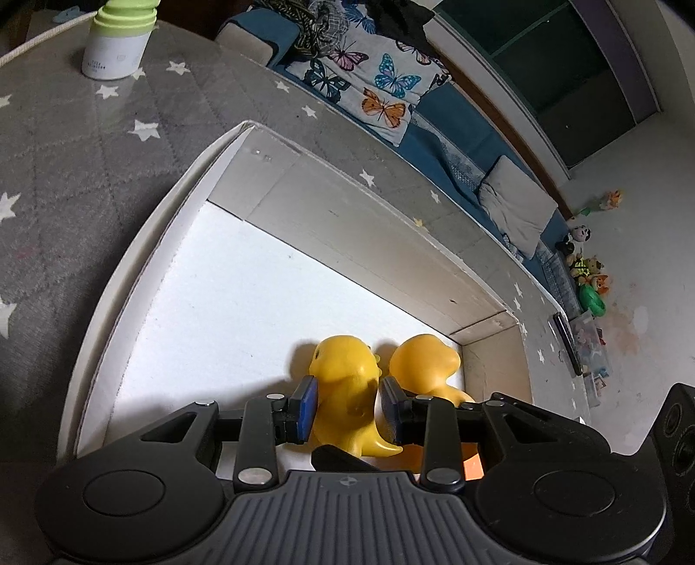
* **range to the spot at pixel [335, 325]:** 21.6 centimetres.
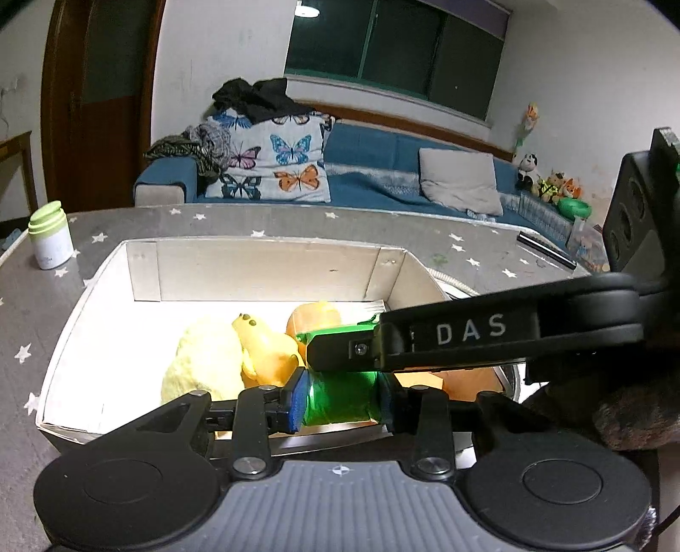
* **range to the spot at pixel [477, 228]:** 63.5 centimetres.
